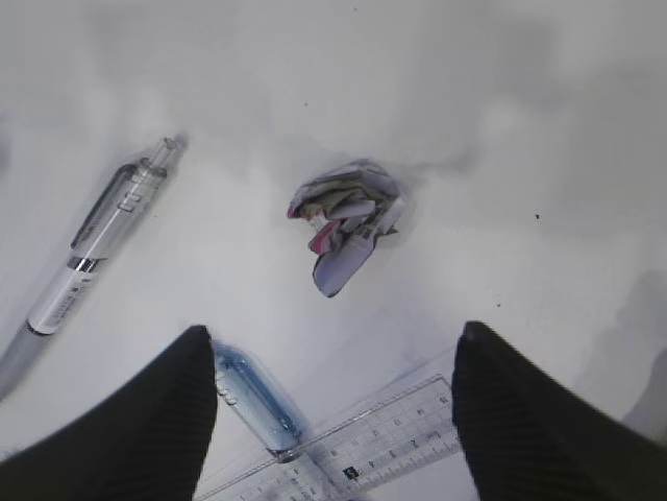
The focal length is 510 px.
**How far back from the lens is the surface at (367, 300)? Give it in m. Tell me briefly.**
Depth: 0.200 m.

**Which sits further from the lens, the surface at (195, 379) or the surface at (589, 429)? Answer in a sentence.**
The surface at (195, 379) is further.

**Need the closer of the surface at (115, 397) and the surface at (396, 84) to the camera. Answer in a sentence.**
The surface at (115, 397) sits closer.

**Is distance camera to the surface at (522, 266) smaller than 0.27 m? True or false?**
true

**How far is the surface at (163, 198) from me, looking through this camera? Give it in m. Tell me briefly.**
Close to 0.198 m.

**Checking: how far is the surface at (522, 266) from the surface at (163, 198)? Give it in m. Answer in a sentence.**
I get 0.139 m.

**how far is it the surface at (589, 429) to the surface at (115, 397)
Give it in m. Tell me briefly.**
Roughly 0.075 m in a straight line.

